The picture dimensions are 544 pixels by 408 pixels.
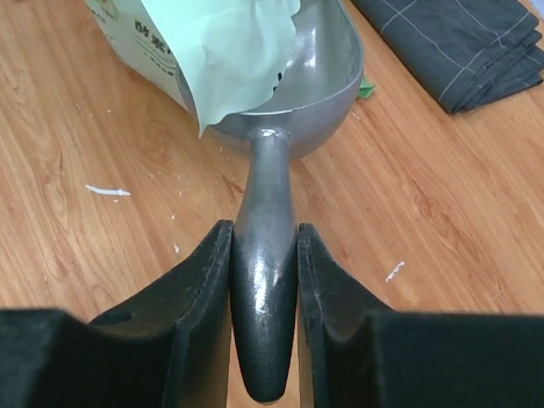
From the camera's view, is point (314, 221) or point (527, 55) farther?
point (527, 55)

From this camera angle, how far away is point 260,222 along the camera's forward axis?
5.11 inches

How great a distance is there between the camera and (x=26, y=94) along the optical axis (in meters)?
0.372

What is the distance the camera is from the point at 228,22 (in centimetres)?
15.1

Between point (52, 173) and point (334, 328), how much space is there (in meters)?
0.341

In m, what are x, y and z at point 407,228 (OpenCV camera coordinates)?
(0.125, 0.022, 0.413)

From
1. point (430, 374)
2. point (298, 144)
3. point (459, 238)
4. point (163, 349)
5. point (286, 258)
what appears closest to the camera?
point (430, 374)

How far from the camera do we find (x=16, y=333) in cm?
3.6

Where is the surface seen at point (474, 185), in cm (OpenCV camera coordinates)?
(20.6, -1.9, 45.0)

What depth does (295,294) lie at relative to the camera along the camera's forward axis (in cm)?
12.1

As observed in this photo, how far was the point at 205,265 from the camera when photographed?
0.351 ft

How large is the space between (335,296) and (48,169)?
0.329 meters

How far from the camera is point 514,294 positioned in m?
0.415

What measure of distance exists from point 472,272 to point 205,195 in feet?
0.828

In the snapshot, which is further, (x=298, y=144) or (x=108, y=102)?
(x=108, y=102)

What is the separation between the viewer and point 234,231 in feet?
0.439

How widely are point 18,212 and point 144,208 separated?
9.0 centimetres
